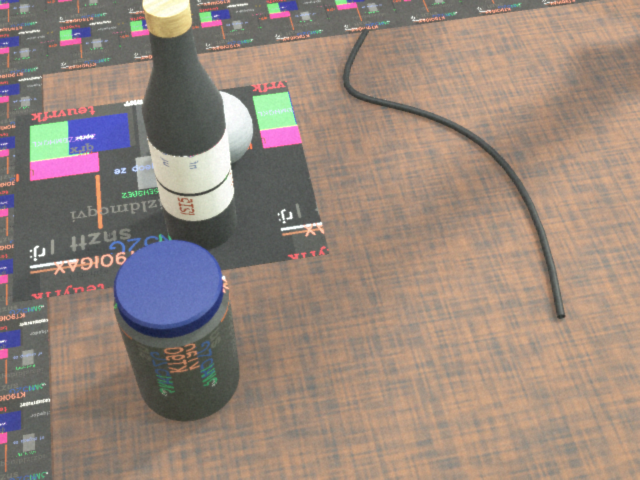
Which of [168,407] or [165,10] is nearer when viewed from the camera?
[165,10]

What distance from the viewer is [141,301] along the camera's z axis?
0.576 m

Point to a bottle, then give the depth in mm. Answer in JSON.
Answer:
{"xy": [186, 132], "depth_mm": 651}

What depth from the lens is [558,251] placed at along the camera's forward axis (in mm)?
762

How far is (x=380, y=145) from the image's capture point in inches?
32.92

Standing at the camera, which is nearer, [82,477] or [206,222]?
[82,477]

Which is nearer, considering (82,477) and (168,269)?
(168,269)

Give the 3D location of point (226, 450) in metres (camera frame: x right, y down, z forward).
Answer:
(-0.067, 0.151, 0.652)

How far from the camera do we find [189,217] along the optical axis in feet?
2.383

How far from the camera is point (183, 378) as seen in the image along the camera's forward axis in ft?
2.003

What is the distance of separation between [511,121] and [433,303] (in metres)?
0.224

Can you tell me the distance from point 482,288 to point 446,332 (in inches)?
2.09

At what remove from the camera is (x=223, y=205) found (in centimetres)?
73.2

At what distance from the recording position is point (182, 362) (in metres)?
0.595

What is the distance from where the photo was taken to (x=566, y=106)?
0.868 metres

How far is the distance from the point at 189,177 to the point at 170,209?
50mm

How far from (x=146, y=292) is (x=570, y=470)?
322 millimetres

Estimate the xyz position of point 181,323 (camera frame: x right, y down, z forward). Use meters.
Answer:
(-0.086, 0.052, 0.567)
